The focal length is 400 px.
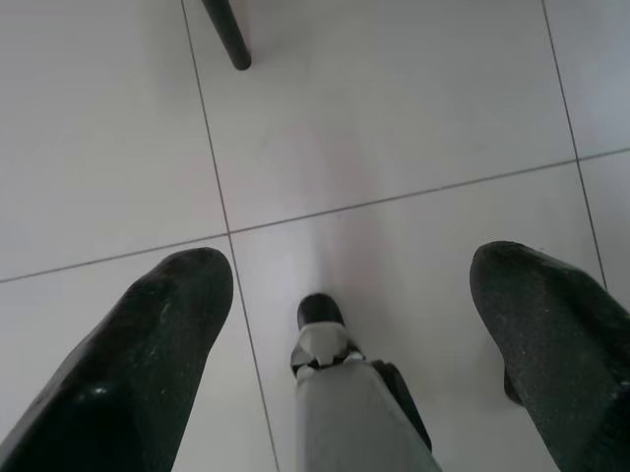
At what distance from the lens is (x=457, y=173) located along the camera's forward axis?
63.0 cm

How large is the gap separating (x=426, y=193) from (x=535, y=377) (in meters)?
0.573

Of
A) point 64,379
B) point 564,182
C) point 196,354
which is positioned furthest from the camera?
point 564,182

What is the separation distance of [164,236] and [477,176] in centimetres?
49.8

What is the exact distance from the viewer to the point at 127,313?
67 mm

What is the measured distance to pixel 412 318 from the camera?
0.622 m

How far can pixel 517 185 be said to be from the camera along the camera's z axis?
625 mm

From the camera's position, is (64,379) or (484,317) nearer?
(64,379)

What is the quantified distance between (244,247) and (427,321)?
1.002 feet

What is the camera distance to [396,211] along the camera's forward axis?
0.631 m

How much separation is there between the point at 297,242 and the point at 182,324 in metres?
0.560

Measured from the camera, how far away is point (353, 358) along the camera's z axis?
30.3 centimetres

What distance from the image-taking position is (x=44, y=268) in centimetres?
63.4

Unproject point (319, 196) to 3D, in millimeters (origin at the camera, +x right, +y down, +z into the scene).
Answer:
(-1, -63, 635)

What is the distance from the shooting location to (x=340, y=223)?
633mm

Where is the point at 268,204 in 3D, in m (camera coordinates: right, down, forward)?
(-0.082, -0.051, 0.636)

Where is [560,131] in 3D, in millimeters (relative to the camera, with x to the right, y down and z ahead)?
(373, -164, 626)

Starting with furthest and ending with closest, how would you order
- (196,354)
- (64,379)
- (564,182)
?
(564,182) > (196,354) > (64,379)

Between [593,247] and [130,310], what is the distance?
711 mm

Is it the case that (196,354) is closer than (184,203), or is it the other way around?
(196,354)

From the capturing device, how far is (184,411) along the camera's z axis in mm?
77

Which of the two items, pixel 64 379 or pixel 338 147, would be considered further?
pixel 338 147

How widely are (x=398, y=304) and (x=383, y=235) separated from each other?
0.357ft
